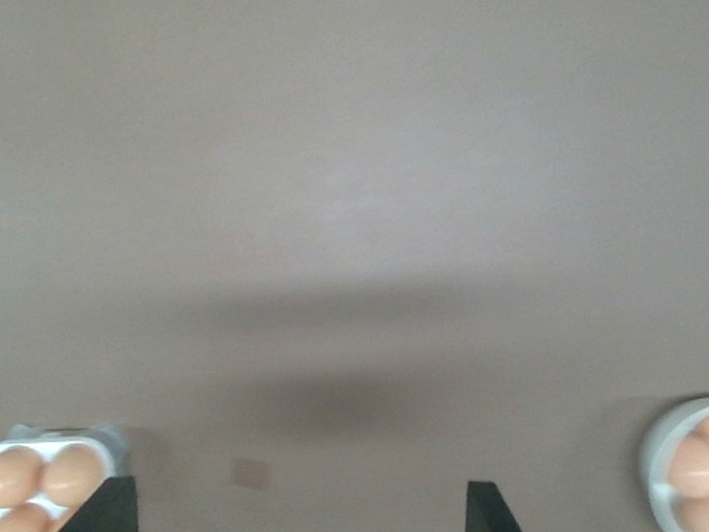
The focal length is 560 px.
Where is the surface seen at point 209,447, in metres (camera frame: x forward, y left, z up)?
(0.440, 0.116, -0.145)

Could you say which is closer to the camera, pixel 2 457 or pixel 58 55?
pixel 2 457

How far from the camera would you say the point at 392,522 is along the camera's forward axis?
1.434 feet

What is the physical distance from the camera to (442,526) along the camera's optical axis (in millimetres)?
436

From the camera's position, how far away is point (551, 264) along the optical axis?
0.42 m

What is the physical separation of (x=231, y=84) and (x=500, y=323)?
27.2cm

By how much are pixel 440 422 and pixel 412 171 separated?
19.3cm

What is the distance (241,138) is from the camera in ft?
1.40

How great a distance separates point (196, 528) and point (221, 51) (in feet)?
1.23

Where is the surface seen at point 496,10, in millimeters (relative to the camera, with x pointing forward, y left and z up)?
(416, -103, 186)

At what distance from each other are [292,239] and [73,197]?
175 mm

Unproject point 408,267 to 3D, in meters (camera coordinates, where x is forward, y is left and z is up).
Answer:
(0.428, -0.041, -0.001)

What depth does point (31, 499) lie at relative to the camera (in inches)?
16.13

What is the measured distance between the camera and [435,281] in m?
0.43

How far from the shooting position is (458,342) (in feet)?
1.41

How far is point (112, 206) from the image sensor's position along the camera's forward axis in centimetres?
43.4

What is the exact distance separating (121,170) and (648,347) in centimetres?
42.5

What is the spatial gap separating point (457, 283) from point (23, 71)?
370 mm

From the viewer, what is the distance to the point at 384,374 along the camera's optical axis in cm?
43.2
